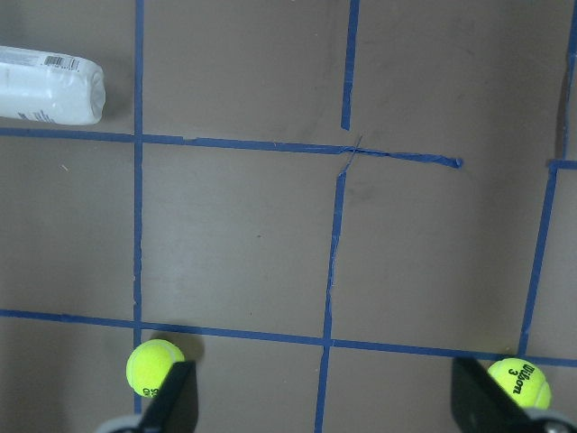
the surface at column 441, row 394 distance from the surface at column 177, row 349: 34.5 centimeters.
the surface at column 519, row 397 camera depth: 47.6 centimeters.
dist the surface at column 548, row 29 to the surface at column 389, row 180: 23.9 centimeters.
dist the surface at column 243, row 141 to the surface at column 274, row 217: 9.9 centimeters.
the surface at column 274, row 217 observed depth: 51.1 centimeters.
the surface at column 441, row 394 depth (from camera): 54.1 centimeters.
